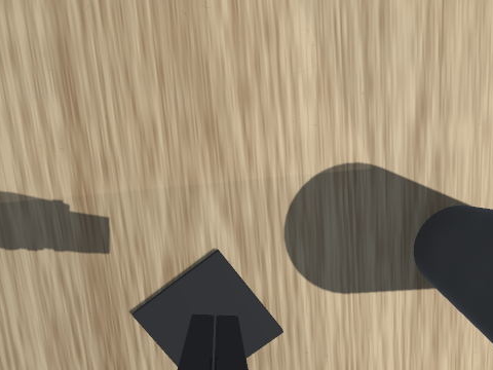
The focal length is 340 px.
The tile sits 9 cm from the gripper's fingertips.
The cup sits 12 cm from the gripper's fingertips.
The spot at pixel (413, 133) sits 17 cm from the gripper's fingertips.
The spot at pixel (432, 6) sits 21 cm from the gripper's fingertips.
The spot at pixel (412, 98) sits 18 cm from the gripper's fingertips.
